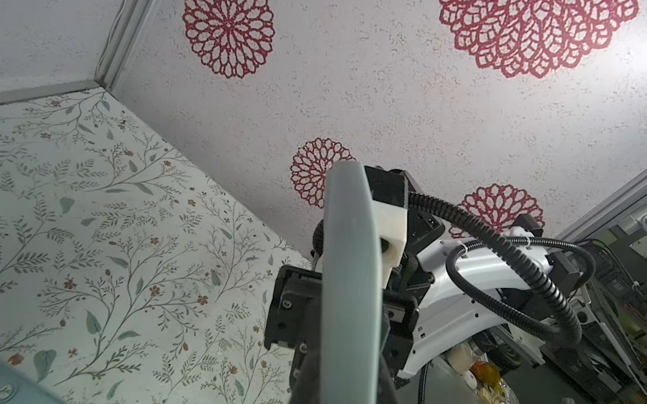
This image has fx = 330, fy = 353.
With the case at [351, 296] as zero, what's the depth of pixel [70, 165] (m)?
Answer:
Pixel [70, 165] is more remote from the camera than the case at [351, 296] by 0.517 m.
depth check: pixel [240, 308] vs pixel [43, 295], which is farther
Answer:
For pixel [240, 308] versus pixel [43, 295], the deeper object is pixel [240, 308].
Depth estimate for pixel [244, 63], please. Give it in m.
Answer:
The camera is separated from pixel [244, 63] by 0.740 m.
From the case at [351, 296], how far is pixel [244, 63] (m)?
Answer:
The estimated distance from pixel [244, 63] to the case at [351, 296] is 0.760 m.
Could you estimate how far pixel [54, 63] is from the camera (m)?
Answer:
In this image, the depth of pixel [54, 63] is roughly 0.676 m.
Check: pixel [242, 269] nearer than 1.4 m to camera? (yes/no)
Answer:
Yes
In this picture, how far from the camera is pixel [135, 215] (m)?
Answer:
Measured from the camera, pixel [135, 215] is 0.601 m away.
